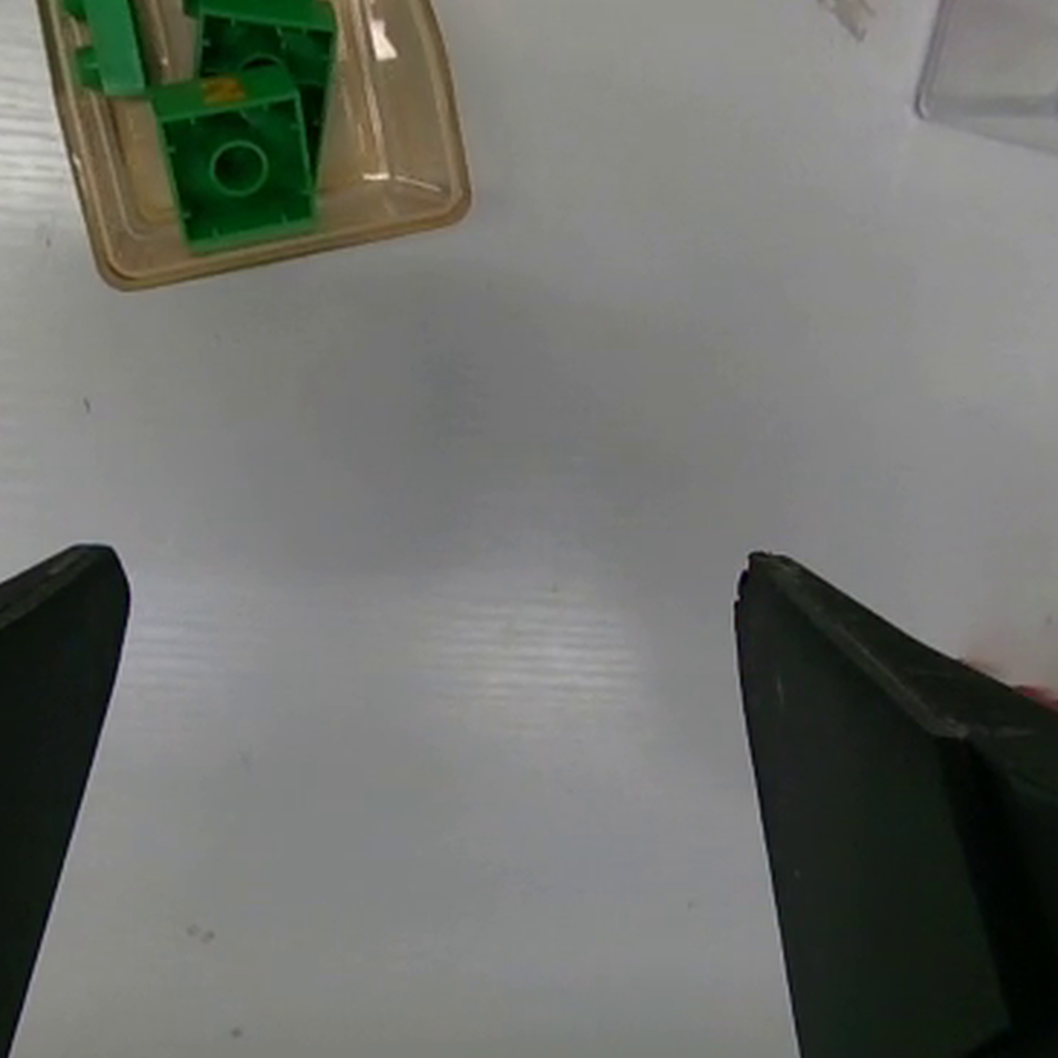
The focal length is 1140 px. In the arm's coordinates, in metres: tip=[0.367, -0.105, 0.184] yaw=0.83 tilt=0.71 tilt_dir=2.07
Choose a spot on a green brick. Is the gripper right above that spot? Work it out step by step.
Green brick: pixel (235, 145)
Where the gripper would land: (271, 379)
Offset right in the image ≈ -0.011 m
Offset up in the image ≈ 0.060 m
Image right, in the arm's axes = (cos(yaw), sin(yaw)) = (cos(0.83), sin(0.83)) = (0.675, 0.738)
Image up, in the arm's axes = (-sin(yaw), cos(yaw)) = (-0.738, 0.675)
Move = offset right · image right + offset up · image up = -0.011 · (0.675, 0.738) + 0.060 · (-0.738, 0.675) = (-0.052, 0.032) m
New position = tip + move = (0.367, -0.105) + (-0.052, 0.032) = (0.315, -0.073) m
Length of the move = √((-0.052)² + 0.032²) = 0.061 m
Lined up (within 0.02 m)? 0.061 ≥ 0.02, so no
